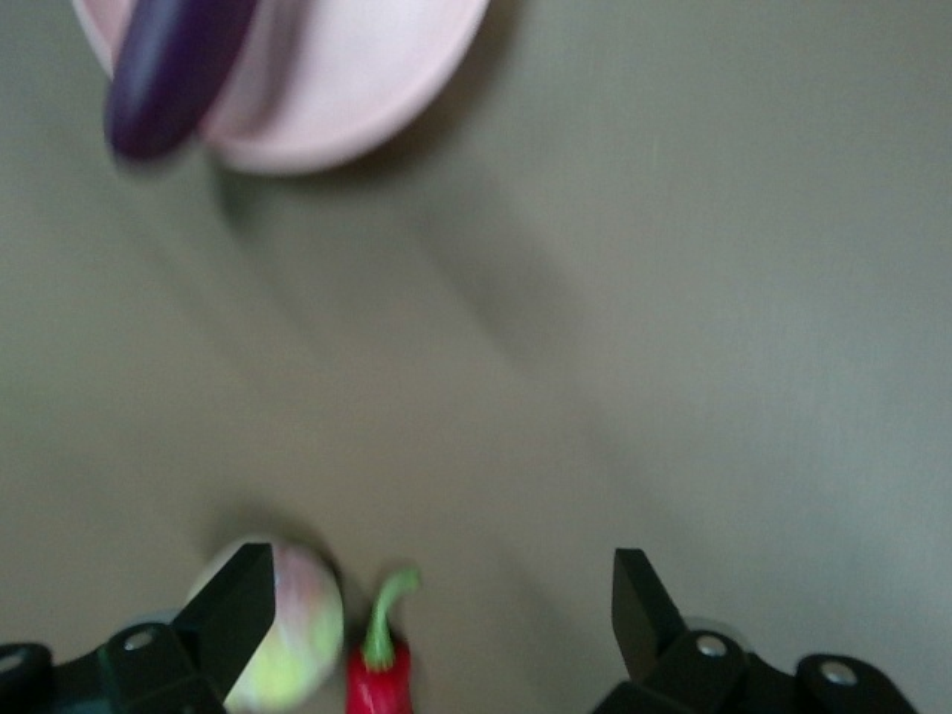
Operator: If a sideways scanning beam hits the long purple eggplant after the red chili pepper at column 378, row 668, is it travelling toward the right or left?
1) right
2) left
Robot: 2
Operator: Imagine wiping the image blank with a sideways stroke beginning at the left border. Does the long purple eggplant vanish ahead of the centre point?
1) no
2) yes
Robot: 2
Operator: Scanning the photo from top to bottom, which of the long purple eggplant or the red chili pepper at column 378, row 668 would you reach first?
1) the red chili pepper
2) the long purple eggplant
Robot: 2
Operator: Measuring in pixels up from the bottom edge of the photo, is the long purple eggplant at a lesser height than the red chili pepper at column 378, row 668?
1) no
2) yes
Robot: 1
